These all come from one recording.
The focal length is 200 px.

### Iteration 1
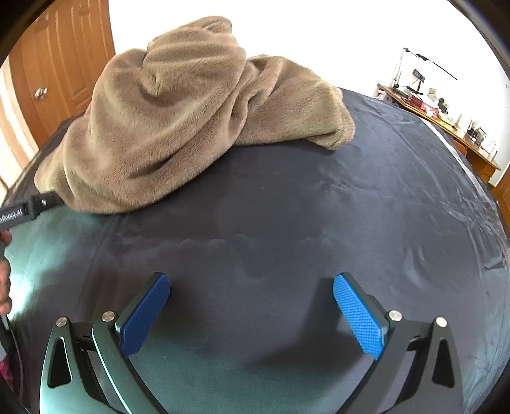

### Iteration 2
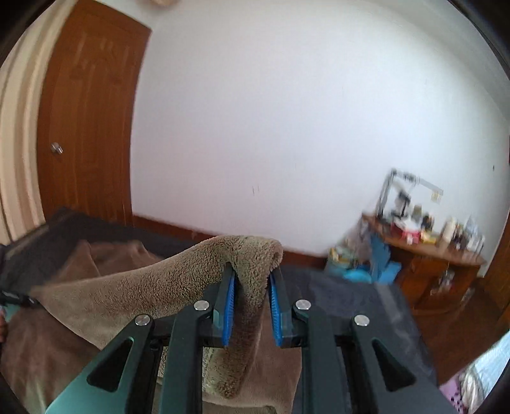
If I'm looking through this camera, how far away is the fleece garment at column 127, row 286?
About 11.8 centimetres.
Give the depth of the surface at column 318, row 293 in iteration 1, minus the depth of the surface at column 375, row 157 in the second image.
-111.6 centimetres.
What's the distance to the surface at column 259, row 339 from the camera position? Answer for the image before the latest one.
About 10.0 centimetres.
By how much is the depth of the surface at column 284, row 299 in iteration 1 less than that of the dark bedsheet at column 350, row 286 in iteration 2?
28.0 centimetres.
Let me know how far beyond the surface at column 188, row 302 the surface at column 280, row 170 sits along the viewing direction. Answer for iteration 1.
About 6.7 centimetres.
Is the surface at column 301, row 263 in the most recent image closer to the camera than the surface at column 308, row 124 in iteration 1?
No.
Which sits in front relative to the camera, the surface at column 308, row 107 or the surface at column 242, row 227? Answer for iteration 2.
The surface at column 308, row 107.
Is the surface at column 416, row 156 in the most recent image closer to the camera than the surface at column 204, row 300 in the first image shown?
No.
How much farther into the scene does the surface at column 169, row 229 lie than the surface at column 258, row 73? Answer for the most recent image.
About 51.0 centimetres.
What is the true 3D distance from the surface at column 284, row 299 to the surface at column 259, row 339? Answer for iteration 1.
About 3.0 centimetres.
